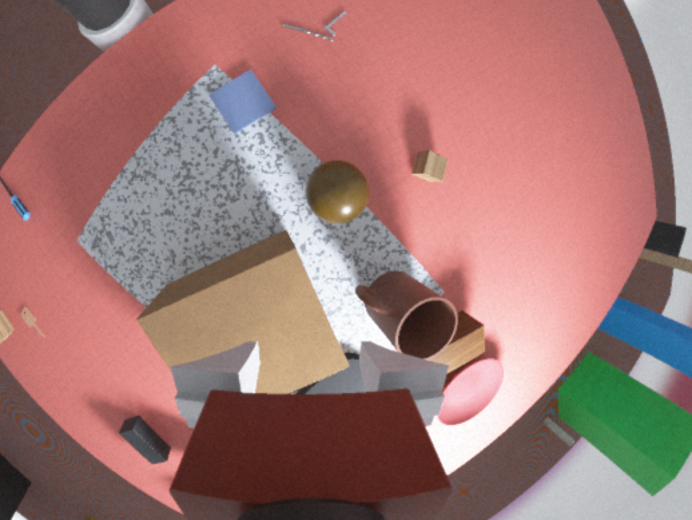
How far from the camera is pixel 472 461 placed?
5.762 feet

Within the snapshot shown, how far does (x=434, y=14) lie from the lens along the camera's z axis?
1.006ft

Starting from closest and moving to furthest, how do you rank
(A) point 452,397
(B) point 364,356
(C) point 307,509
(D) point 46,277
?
(C) point 307,509 → (B) point 364,356 → (D) point 46,277 → (A) point 452,397

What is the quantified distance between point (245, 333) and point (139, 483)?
20.03 inches

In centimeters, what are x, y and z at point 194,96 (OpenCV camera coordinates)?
(-16.4, -18.0, 26.1)

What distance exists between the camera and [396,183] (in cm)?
35.1

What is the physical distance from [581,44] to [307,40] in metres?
0.650

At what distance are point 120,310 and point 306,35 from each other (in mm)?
411

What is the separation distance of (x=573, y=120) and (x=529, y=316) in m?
0.393

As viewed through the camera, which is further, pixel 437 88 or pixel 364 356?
pixel 437 88

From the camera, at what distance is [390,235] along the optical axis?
366 millimetres

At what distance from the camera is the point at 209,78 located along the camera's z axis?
26.0cm

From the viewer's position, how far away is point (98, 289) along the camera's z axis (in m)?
0.279

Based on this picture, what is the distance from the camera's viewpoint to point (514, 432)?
182.4cm

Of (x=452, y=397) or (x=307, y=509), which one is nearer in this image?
(x=307, y=509)

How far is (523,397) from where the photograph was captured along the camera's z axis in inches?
22.43

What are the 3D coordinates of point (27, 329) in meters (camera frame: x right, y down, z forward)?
(-0.475, 0.120, 0.250)
